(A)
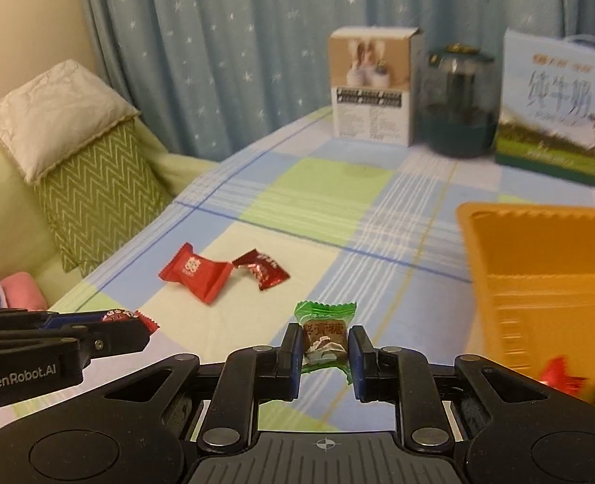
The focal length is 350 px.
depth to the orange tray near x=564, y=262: 27.1 centimetres
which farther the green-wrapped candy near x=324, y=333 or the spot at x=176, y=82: The spot at x=176, y=82
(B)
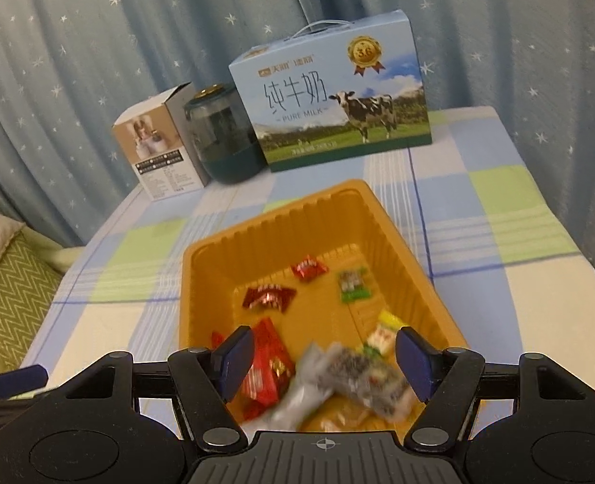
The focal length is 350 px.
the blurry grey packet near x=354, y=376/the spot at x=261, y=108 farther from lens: The spot at x=261, y=108
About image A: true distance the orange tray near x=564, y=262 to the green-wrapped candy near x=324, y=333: 27.8 centimetres
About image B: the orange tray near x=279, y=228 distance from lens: 38.9 centimetres
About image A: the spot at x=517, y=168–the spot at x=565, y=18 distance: 29.7 centimetres
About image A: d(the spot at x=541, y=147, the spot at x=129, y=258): 58.0 centimetres
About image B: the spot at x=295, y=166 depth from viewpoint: 59.0 centimetres
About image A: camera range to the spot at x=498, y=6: 47.4 centimetres
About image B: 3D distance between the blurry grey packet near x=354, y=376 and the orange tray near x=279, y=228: 18.7 centimetres
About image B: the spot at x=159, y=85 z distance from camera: 75.4 centimetres
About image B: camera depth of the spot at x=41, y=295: 100.0 centimetres
